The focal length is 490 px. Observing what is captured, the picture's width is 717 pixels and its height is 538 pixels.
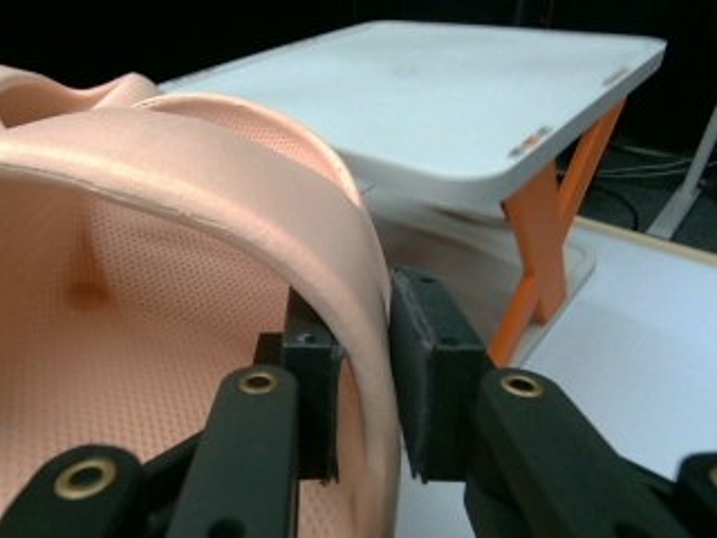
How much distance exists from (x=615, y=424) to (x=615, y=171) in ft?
6.470

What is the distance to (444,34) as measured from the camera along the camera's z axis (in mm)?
392

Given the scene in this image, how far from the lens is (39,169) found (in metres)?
0.072

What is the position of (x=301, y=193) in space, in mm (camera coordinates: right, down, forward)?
(-12, -15, 96)

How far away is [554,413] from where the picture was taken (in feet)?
0.211

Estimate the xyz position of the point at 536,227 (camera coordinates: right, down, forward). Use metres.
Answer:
(0.087, -0.021, 0.250)

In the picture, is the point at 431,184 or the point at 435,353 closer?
the point at 435,353

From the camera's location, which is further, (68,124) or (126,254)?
(126,254)

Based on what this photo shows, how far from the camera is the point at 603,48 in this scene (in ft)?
1.092

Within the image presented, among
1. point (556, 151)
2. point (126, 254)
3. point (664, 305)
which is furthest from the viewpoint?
point (664, 305)

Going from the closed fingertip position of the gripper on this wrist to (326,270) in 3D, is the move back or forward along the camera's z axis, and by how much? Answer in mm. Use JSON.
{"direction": "back", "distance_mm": 33}

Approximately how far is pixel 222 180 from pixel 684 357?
0.366 meters

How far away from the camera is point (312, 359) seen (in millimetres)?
74

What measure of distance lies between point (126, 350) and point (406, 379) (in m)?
0.119

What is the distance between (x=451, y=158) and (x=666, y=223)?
176.2cm

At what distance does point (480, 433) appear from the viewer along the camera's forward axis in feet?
0.230

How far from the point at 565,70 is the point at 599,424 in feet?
0.688

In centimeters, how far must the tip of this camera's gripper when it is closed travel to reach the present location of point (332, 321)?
3.3

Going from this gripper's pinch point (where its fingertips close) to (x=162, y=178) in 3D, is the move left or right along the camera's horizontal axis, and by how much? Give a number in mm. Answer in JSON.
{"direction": "left", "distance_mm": 29}

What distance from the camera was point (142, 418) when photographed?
0.490ft

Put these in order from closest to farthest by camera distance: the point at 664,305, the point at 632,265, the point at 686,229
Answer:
the point at 664,305
the point at 632,265
the point at 686,229

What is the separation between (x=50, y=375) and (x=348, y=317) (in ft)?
0.392

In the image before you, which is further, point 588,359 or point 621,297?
point 621,297

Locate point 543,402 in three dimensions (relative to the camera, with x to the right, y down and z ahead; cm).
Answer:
(2.4, 1.8, 6.7)

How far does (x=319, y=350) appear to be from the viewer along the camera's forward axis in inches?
2.92

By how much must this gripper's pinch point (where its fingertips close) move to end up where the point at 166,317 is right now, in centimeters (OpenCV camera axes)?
(-6.8, 1.1, 5.9)

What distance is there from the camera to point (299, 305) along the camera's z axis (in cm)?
8.7
